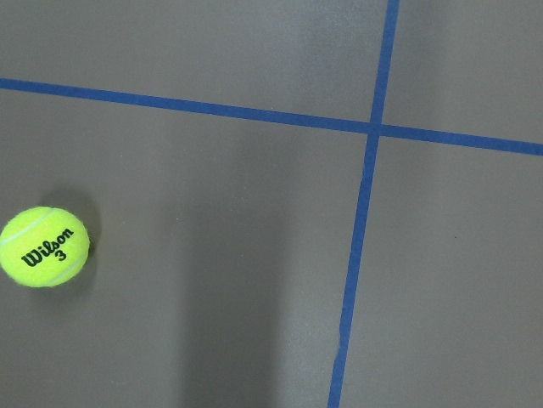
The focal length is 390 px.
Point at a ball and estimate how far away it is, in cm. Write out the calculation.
Location: (44, 242)
Edges: (44, 206), (44, 286)
Size in the image = 286 - 206 = 80 px
Physical size: about 6.5 cm
Distance = focal length * physical size / size in the image = 390 * 6.5 / 80 = 31.7 cm
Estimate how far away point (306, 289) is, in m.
0.353
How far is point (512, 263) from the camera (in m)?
0.336
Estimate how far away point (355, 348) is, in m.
0.348
